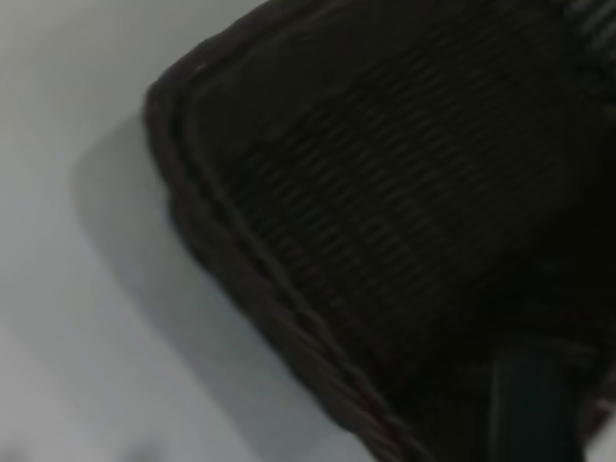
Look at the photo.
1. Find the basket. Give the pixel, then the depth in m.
(x=456, y=151), 0.49 metres
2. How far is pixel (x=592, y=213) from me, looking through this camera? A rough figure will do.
0.50 metres.
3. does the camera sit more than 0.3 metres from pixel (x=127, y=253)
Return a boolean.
True
